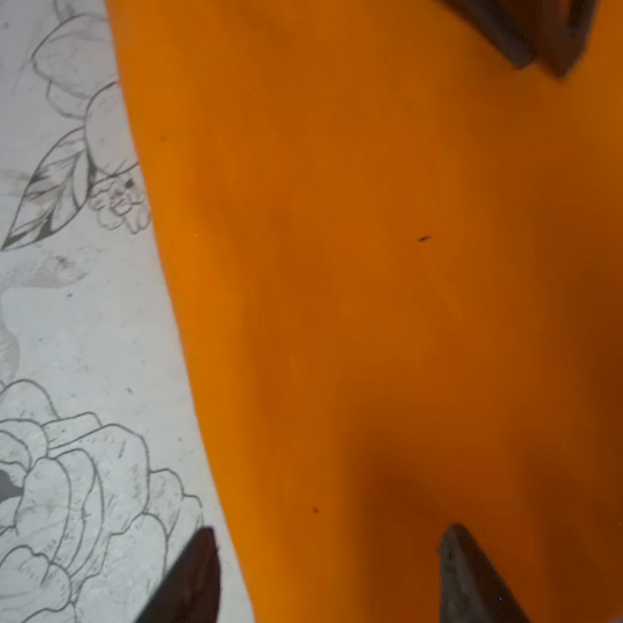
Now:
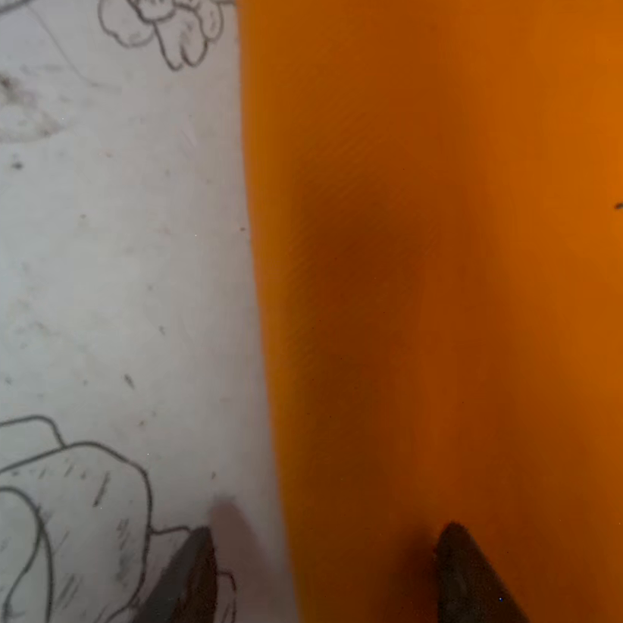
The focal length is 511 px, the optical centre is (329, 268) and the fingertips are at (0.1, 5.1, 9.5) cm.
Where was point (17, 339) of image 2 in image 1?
[77, 375]
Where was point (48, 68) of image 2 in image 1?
[79, 249]
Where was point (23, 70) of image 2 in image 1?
[68, 253]
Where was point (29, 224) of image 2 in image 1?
[77, 321]
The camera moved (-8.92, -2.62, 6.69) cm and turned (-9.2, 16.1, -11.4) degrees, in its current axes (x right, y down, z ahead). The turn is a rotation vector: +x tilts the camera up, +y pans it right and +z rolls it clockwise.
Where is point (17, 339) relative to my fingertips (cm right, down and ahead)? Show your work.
Match in image 1: (77, 375)
Lens distortion: small
With the camera's turn undone = (77, 375) rotated by (9.2, -16.1, 11.4) degrees = (-143, 227)
Disparity in x = -143 - 17 = -160 px
Pixels from centre = -143 - 329 = -472 px
Depth = (focal length * move right - pixels from centre * move ahead) / disparity = (511 * (-8.92) - (-472) * 6.69) / (-160) = (-4558.12 - (-3157.68)) / (-160) = -1400.44 / (-160) = 8.8 cm
Right of the camera = (x - centre x) * depth / focal length = (17 - 329) * 8.8 / 511 = -5.4 cm
Down from the camera = (y - centre y) * depth / focal length = (339 - 268) * 8.8 / 511 = 1.2 cm
From the fingertips = (right, down, depth) - fingertips = (-5.4, 1.2, 8.8) - (0.1, 5.1, 9.5) = (-5.5, -3.9, -0.7) cm
Is that point where the fingertips would close? no
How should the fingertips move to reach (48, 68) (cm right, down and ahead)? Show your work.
Match in image 1: (79, 249)
Lens distortion: small
With the camera's turn undone = (79, 249) rotated by (9.2, -16.1, 11.4) degrees = (-124, 74)
Disparity in x = -124 - 48 = -172 px
Pixels from centre = -124 - 329 = -453 px
Depth = (focal length * move right - pixels from centre * move ahead) / disparity = (511 * (-8.92) - (-453) * 6.69) / (-172) = (-4558.12 - (-3030.57)) / (-172) = -1527.55 / (-172) = 8.9 cm
Right of the camera ~ -4.9 cm
Down from the camera ~ -3.2 cm
From the fingertips = (right, down, depth) - fingertips = (-4.9, -3.2, 8.9) - (0.1, 5.1, 9.5) = (-5.0, -8.3, -0.6) cm
Is that point where the fingertips would close? no
